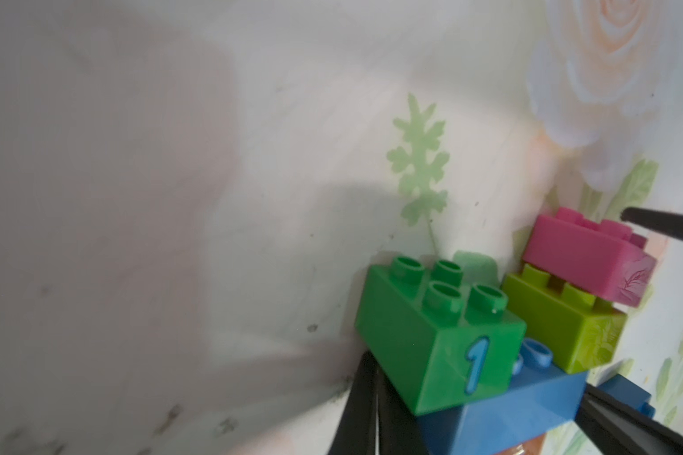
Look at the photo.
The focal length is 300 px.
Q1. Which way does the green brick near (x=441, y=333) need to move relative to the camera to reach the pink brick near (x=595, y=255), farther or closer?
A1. farther

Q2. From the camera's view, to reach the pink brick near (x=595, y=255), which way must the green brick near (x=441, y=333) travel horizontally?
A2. right

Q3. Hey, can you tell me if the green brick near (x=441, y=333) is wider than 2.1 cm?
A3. yes

